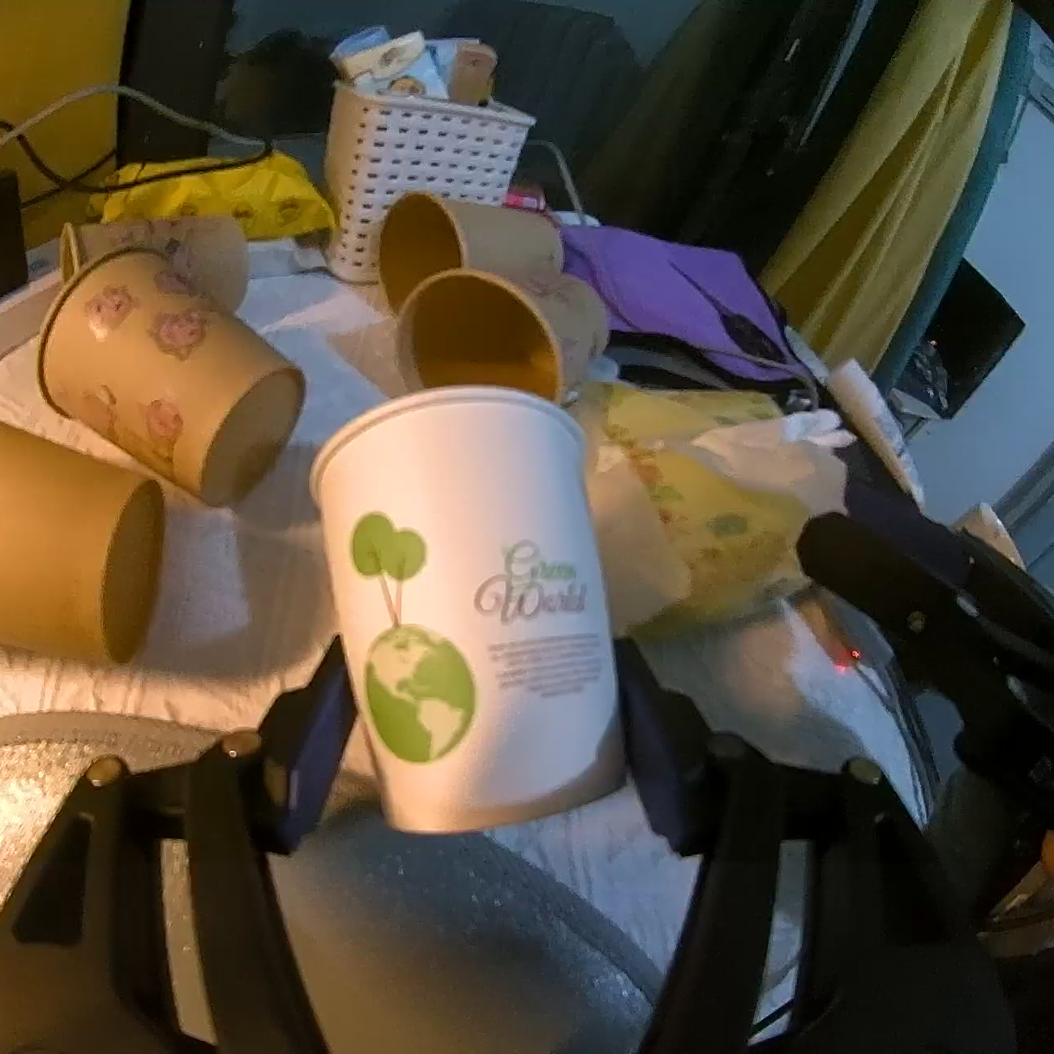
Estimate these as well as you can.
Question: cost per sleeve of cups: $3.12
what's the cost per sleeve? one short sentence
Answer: A sleeve of cups costs $3.12.

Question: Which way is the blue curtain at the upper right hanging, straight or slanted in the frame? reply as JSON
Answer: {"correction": "the curtain is yellow, not blue", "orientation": "slanted"}

Question: How wide does the hand have to open to take the white paper cup near (476,601)?
Answer: Approx. 0.057 m

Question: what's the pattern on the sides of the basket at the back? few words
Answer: rows of small slots

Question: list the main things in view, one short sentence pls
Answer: There are several paper cups, a basket of small items, a purple item, a yellow packet, a curtain and black gripper fingers.

